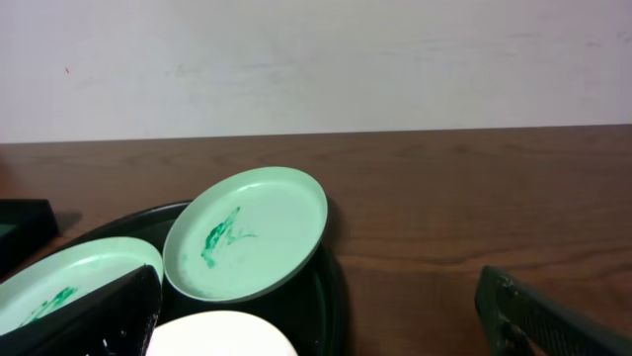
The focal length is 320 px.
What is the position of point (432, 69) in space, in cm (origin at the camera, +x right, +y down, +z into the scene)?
(19.8, -17.8, 53.2)

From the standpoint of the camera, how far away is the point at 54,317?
63 mm

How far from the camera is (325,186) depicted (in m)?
0.459

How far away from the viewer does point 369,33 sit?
52.2cm

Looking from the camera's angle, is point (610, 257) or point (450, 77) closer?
point (610, 257)

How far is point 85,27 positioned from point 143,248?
1.699ft

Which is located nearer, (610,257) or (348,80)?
(610,257)

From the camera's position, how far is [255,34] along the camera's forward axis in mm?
560

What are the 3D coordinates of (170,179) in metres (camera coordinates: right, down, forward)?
(-0.240, 0.005, 0.537)

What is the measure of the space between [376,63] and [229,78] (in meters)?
0.277

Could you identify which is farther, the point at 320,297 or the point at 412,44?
the point at 412,44

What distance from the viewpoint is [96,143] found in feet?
2.420

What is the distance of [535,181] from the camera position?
0.407 meters

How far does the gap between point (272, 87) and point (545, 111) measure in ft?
1.557

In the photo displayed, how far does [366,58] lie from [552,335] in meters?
0.534

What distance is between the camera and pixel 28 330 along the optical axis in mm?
59

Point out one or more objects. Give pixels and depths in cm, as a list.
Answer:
- white plate [222, 334]: 25.6 cm

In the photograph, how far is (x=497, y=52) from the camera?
500 millimetres
